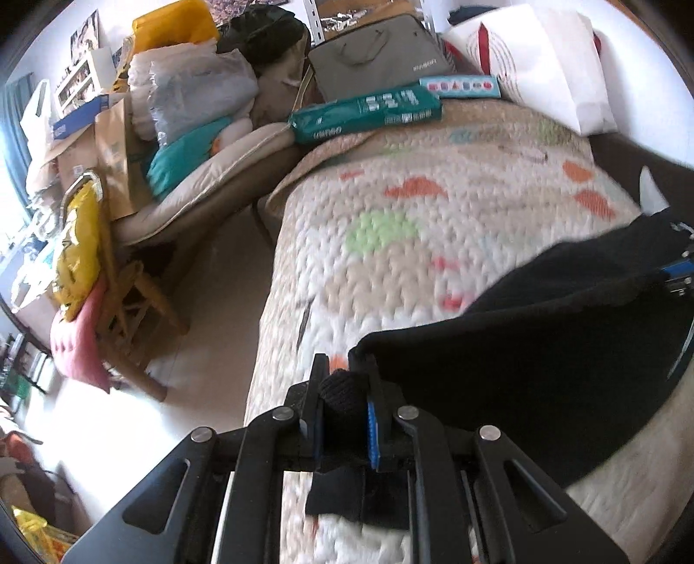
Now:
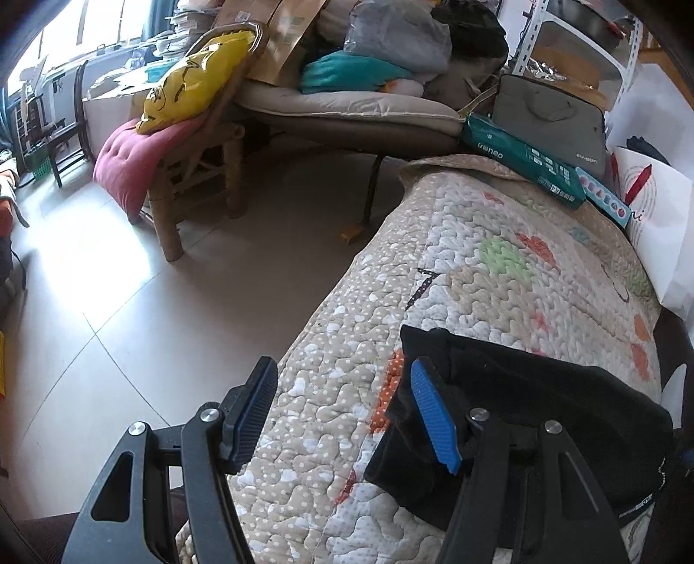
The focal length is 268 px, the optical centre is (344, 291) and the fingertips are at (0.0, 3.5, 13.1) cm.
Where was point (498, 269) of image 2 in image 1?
[371, 247]
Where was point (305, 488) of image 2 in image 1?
[290, 533]
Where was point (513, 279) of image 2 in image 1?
[392, 244]
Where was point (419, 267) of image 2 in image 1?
[296, 304]
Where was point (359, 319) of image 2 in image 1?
[272, 380]
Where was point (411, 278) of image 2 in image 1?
[293, 319]
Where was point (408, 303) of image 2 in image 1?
[297, 344]
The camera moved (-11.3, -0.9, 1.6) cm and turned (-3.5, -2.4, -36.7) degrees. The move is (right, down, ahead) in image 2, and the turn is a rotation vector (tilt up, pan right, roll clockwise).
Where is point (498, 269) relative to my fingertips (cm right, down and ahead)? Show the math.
Match in image 1: (371, 247)
Lens distortion: too large to triangulate
Depth ≈ 28.4 cm
Right of the camera ≈ 18.5 cm
Down from the camera ≈ -2.7 cm
From the fingertips = (right, down, depth) - fingertips = (18.5, -2.7, 28.4) - (0.0, 3.5, 13.1) = (18.5, -6.2, 15.3) cm
Between the fingers? no
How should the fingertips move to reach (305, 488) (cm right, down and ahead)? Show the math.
Match in image 1: (290, 533)
Lens distortion: too large to triangulate
Depth ≈ 13.9 cm
Right of the camera ≈ -2.6 cm
Down from the camera ≈ 12.9 cm
From the fingertips = (right, down, depth) - fingertips = (-2.6, 12.9, 13.9) - (0.0, 3.5, 13.1) = (-2.6, 9.4, 0.8) cm
Between the fingers? no
